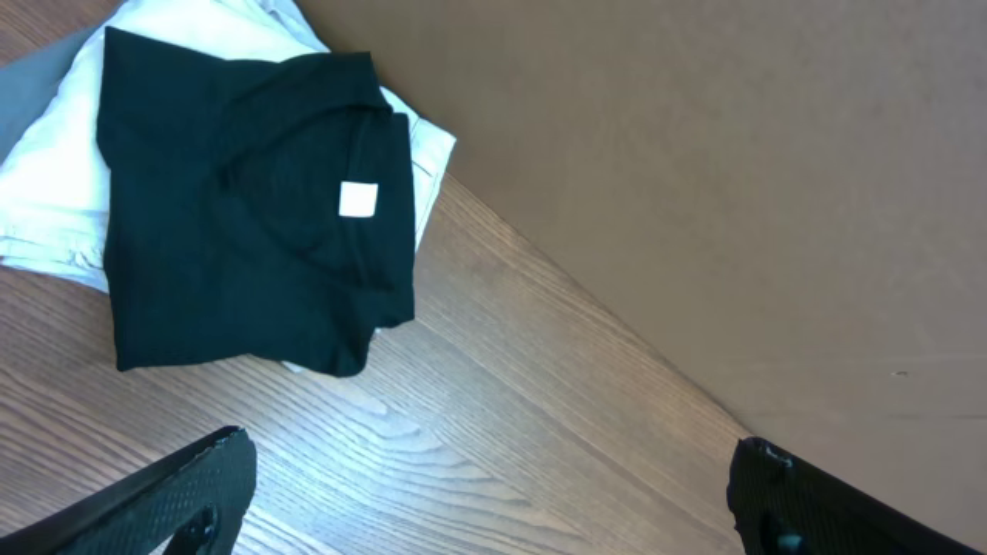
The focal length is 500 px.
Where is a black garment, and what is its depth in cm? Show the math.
Pixel: (269, 278)
Edges: (251, 352), (259, 63)
Span in pixels = sqrt((259 - 251)**2 + (352 - 63)**2) = 289 px
True span ~ 21.4 cm
Depth = focal length * true span / span in pixels = 500 * 21.4 / 289 = 37.0 cm
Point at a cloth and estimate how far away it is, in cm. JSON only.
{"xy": [53, 170], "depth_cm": 32.9}
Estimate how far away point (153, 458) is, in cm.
37.3
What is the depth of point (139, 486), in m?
0.068
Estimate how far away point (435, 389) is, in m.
0.501
